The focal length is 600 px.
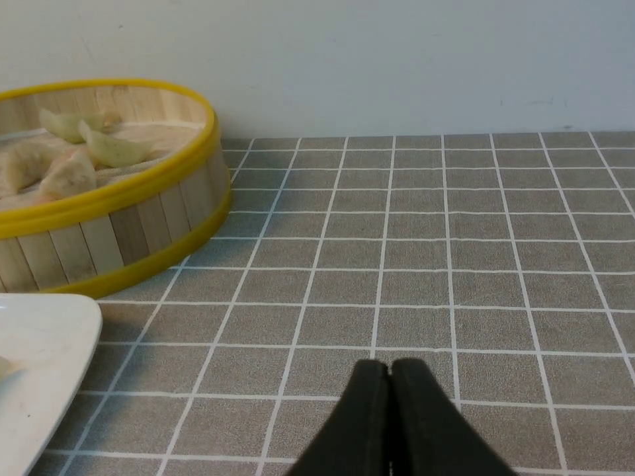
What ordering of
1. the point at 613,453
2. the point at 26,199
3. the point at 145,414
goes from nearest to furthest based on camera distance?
the point at 613,453, the point at 145,414, the point at 26,199

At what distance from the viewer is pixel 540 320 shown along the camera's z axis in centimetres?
34.9

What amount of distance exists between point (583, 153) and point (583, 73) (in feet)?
0.26

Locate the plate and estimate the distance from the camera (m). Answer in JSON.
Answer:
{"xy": [32, 330], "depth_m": 0.375}

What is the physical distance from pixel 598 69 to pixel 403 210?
0.799ft

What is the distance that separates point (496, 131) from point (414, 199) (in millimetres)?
157

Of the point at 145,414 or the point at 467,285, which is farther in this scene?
the point at 467,285

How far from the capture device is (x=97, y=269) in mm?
404

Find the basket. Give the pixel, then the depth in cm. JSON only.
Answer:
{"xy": [86, 219], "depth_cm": 38.4}

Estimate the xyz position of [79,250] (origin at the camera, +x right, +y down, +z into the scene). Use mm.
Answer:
(-149, 8, 393)

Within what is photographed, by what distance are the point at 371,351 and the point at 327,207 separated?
0.17m

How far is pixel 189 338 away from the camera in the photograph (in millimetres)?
368

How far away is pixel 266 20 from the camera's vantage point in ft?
1.83

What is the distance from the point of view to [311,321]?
0.37 metres

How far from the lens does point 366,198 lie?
49.5 cm

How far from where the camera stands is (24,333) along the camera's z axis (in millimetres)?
376

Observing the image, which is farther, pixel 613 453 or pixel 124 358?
pixel 124 358

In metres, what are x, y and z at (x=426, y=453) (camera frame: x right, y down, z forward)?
(0.015, 0.029, 0.079)

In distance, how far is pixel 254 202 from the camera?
0.51m
